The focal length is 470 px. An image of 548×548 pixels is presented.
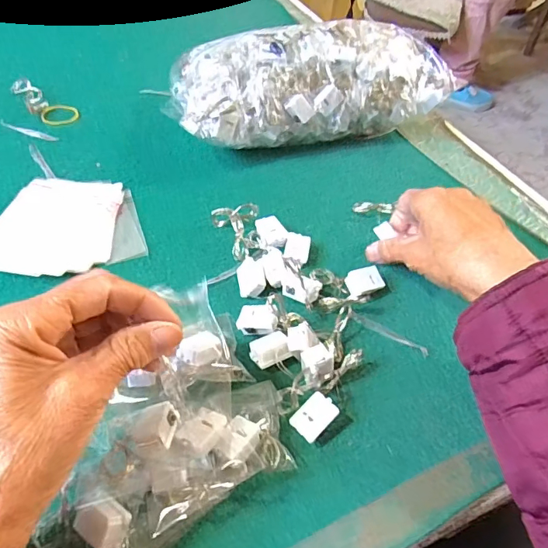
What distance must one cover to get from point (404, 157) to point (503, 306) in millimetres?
277

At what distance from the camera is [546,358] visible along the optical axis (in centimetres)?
25.8

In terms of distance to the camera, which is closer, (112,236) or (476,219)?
(476,219)

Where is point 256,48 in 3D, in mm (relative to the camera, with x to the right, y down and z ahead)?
(-17, -220, 459)

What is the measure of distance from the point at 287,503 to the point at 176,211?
0.263m

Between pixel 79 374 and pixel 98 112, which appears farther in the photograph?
pixel 98 112

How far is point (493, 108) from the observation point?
5.459 feet

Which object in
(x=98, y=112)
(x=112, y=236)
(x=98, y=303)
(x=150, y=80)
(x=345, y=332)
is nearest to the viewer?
(x=98, y=303)

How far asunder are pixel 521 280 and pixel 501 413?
3.06 inches

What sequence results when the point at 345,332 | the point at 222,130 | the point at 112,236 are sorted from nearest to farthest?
the point at 345,332 < the point at 112,236 < the point at 222,130

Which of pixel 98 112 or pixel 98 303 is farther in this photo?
pixel 98 112

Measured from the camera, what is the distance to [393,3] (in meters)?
1.375

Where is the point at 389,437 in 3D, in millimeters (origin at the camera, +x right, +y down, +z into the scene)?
(74, 105, 302)

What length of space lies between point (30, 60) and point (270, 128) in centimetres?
35.2

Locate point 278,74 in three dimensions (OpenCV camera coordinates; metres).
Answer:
(0.004, -0.190, 0.450)

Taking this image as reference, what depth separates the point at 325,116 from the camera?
1.554 feet

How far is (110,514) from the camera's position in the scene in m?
0.237

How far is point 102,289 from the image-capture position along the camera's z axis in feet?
0.704

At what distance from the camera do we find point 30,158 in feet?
1.495

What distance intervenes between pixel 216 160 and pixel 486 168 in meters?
0.288

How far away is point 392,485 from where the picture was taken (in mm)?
283

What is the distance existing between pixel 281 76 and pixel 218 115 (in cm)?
7.4

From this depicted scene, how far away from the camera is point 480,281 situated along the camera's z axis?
29.4cm
